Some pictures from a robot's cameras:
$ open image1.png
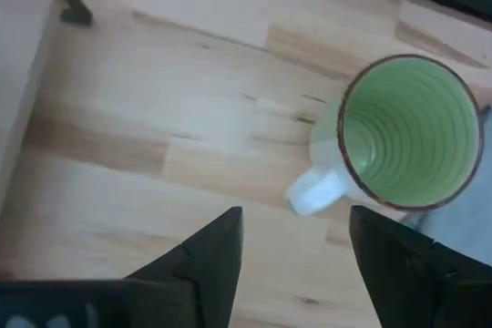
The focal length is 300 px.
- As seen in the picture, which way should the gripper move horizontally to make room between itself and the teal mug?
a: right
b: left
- b
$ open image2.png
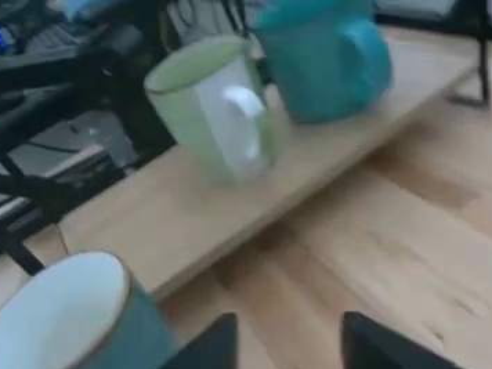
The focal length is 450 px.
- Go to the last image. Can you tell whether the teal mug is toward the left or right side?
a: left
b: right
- a
